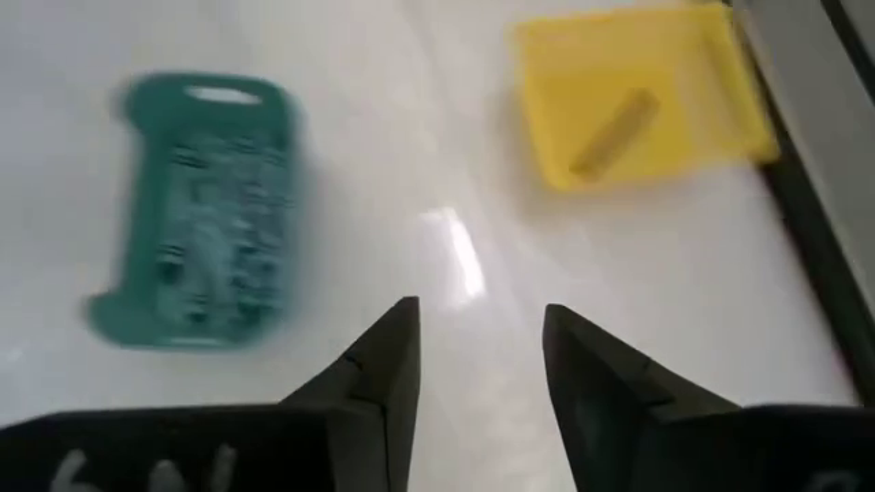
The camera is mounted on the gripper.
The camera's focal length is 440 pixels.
(1) displacement to the yellow basket @ (637,89), fingertip origin, gripper axes
(Unit: millimeters) Just the number. Count right and down and forward as positive.
Solution: [139, -52, 260]
